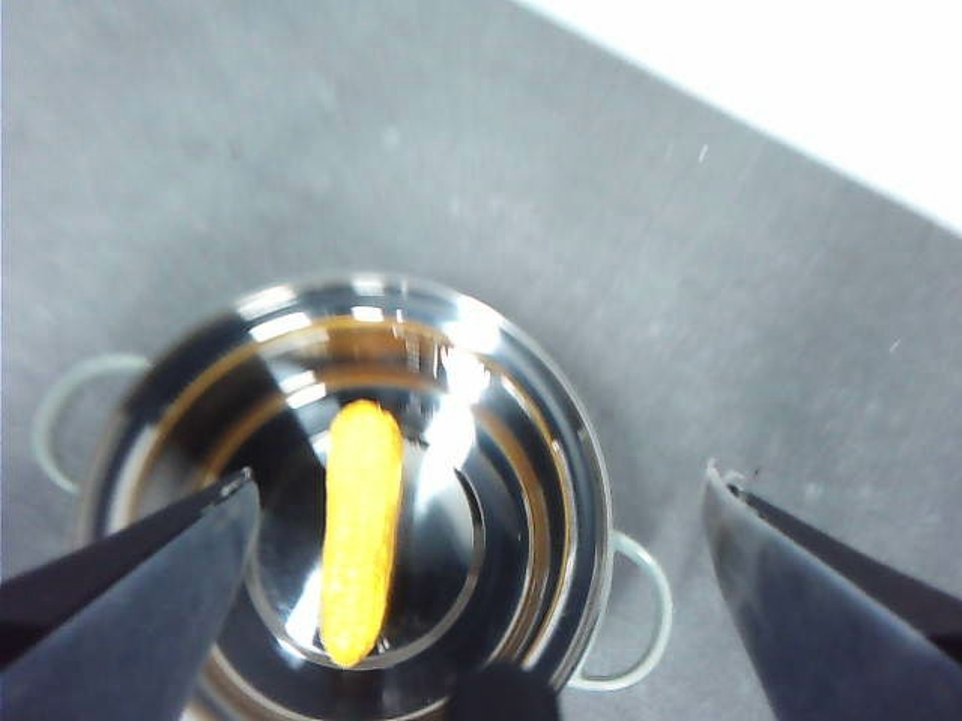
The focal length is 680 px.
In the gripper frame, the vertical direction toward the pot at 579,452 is down.
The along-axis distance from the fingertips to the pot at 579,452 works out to 0.182 meters.
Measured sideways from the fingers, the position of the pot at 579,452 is 0.044 meters right.
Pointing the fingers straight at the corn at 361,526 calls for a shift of 0.068 meters left and 0.136 meters down.
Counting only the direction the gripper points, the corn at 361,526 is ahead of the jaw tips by 0.181 meters.
